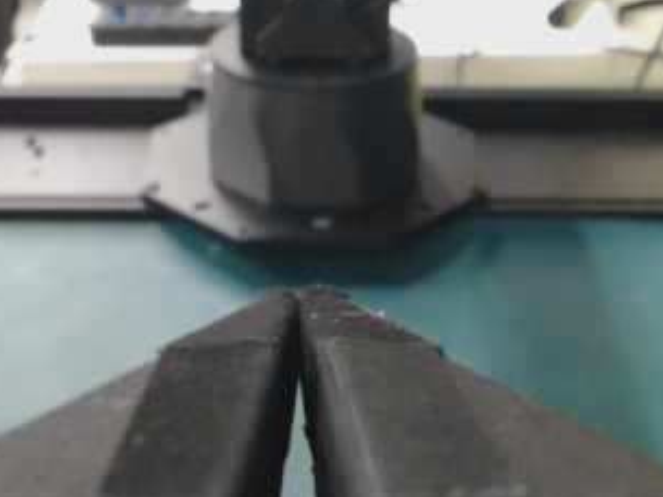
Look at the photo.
What's the camera's distance to the surface at <272, 90> (centimetres)? Leave out the unit.
72.8
What's the camera's distance to the surface at <224, 495> (centimetres)? Leave out the unit.
9.5
Now find how far the surface at <272, 90> is from the surface at <407, 476>. Measure in centimetres. Leave out the unit.
64.1
